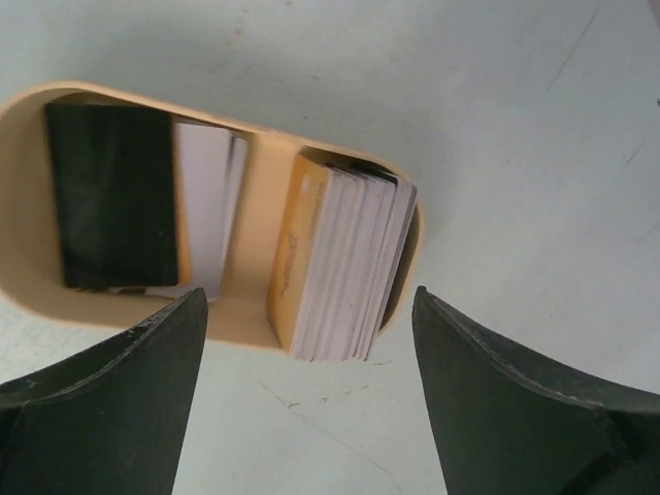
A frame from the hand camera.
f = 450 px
Q1. What is the separation between the fingertips and the card holder at [15, 211]? A rough figure will do. Tell me briefly.
A1. Around 142 mm to the card holder at [15, 211].

Q2. What is the separation between the fingertips and the black card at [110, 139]? A rough figure will do. Tell me briefly.
A2. Around 117 mm to the black card.

